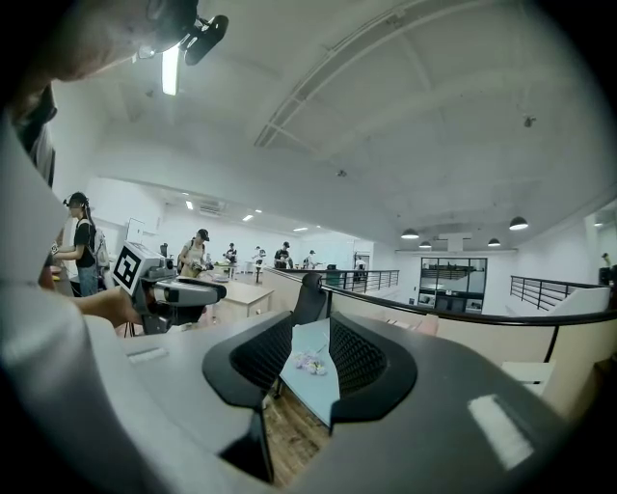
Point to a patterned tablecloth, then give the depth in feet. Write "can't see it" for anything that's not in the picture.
can't see it
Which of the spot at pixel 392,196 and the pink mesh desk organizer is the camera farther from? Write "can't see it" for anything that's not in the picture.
can't see it
